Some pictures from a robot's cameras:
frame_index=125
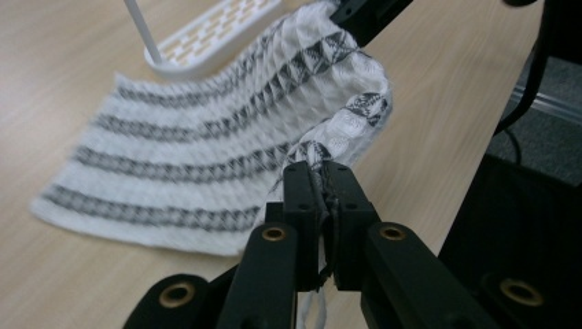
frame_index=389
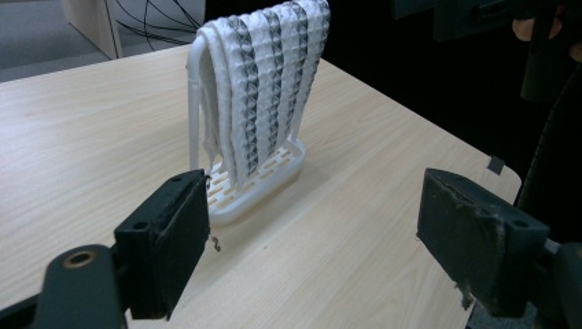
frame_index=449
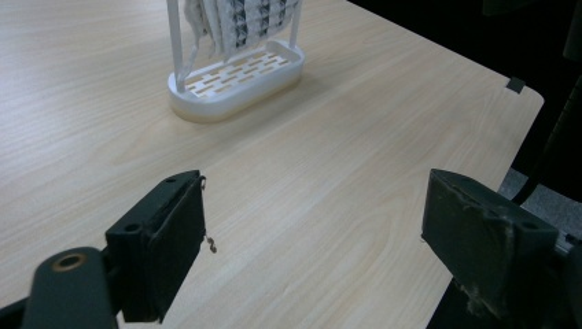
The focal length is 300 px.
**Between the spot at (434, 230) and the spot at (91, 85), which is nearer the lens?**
The spot at (434, 230)

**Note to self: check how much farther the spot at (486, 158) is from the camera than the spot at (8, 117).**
75 mm

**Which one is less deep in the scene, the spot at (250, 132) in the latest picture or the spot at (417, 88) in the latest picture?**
The spot at (250, 132) in the latest picture

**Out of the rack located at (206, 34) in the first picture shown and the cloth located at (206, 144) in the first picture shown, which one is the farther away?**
The rack

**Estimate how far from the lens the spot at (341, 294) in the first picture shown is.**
185 mm

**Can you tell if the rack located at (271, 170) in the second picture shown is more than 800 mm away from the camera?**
No

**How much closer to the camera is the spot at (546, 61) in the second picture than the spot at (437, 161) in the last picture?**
76 mm

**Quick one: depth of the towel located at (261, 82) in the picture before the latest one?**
222 mm

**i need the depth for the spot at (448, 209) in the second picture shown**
80 mm

